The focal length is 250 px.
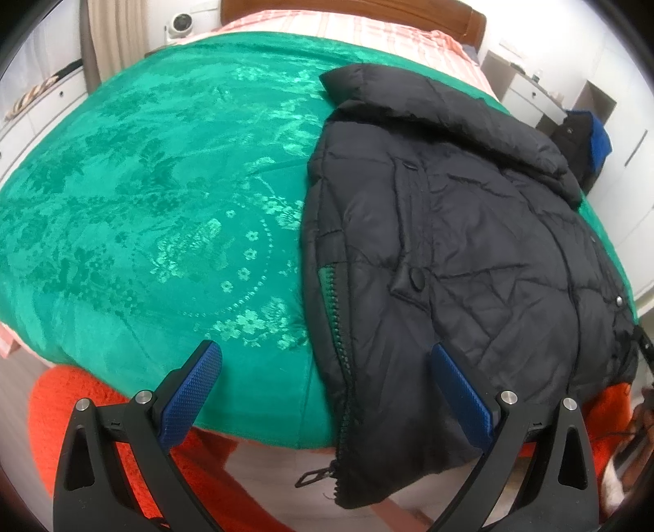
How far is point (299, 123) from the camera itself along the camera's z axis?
268mm

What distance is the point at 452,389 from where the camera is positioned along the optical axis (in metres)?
0.084

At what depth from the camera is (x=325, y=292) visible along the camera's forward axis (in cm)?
13.8

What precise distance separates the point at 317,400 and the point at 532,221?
0.251 metres

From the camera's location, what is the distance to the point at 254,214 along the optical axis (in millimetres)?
184

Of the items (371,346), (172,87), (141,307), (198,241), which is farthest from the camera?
(172,87)

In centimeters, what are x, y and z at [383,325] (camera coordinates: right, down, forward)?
(2.8, 2.5, 11.7)

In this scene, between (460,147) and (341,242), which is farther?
(460,147)

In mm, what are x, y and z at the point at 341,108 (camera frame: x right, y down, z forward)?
(19, -181, 237)

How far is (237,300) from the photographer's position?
5.98 inches

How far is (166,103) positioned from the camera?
266 millimetres

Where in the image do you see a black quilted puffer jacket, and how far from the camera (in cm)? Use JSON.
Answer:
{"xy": [458, 246], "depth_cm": 15.5}

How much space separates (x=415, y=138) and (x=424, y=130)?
2.0 centimetres

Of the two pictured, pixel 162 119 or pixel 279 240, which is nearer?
pixel 279 240

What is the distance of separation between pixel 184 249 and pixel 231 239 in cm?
3.5

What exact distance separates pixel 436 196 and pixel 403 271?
0.261 ft

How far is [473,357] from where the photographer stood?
0.402 ft

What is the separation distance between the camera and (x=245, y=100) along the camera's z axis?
0.940ft
